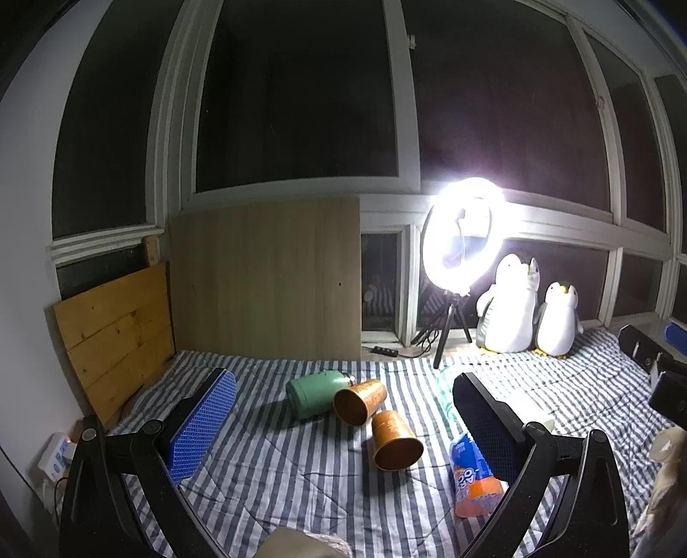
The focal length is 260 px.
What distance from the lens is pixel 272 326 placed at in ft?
2.17

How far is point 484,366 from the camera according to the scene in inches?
23.03

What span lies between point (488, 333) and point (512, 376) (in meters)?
0.17

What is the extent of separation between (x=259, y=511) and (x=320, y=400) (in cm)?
23.4

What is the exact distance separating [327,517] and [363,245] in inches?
25.51

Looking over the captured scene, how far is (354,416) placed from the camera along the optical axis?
0.45 m

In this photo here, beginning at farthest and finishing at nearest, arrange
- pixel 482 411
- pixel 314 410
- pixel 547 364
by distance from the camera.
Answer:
pixel 547 364, pixel 314 410, pixel 482 411

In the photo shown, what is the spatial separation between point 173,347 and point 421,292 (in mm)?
773

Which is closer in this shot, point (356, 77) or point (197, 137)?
point (356, 77)

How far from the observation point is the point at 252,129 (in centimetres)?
62.8

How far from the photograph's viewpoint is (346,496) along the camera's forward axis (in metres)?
0.29

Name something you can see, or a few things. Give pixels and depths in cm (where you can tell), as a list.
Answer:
- striped blanket [274, 472]: 32.6 cm
- wooden board [116, 335]
- green container [313, 393]: 44.9 cm
- pale panel [265, 279]: 65.2 cm

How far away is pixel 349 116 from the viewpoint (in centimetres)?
60.5

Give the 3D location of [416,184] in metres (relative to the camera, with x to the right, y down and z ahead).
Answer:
(0.185, -0.278, 0.628)

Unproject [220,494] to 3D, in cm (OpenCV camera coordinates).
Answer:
(-18.1, 29.4, 26.7)

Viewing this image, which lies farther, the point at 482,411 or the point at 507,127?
the point at 507,127

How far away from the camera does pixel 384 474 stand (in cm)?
32.7

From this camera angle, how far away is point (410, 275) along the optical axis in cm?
69.9
